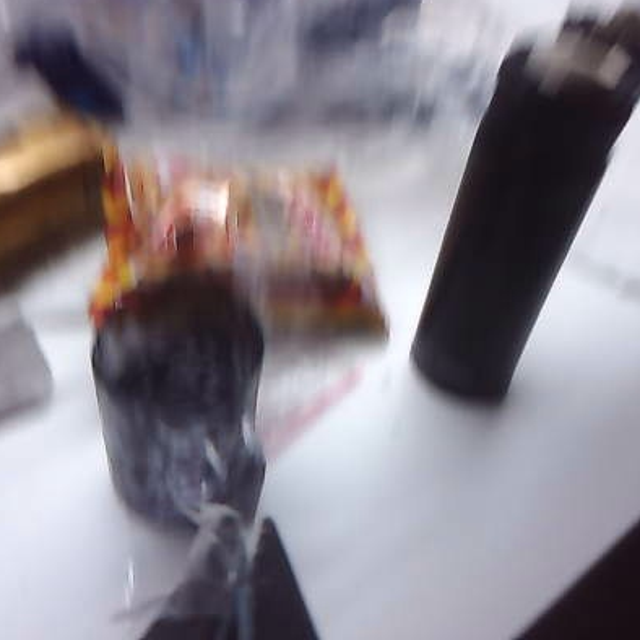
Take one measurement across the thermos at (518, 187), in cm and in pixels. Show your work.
Real size ~ 6.3 cm
Edges: (467, 162), (583, 220)
Size in the image = sqrt((583 - 467)**2 + (220 - 162)**2) = 130 px
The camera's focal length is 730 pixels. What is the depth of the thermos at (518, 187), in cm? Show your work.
Depth = focal length * real size / size in the image = 730 * 6.3 / 130 = 35.4 cm
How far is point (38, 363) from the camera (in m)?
0.408
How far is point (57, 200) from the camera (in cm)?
47.5
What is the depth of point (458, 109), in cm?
59.4
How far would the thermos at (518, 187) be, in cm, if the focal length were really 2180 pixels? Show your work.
Depth = focal length * real size / size in the image = 2180 * 6.3 / 130 = 105.6 cm
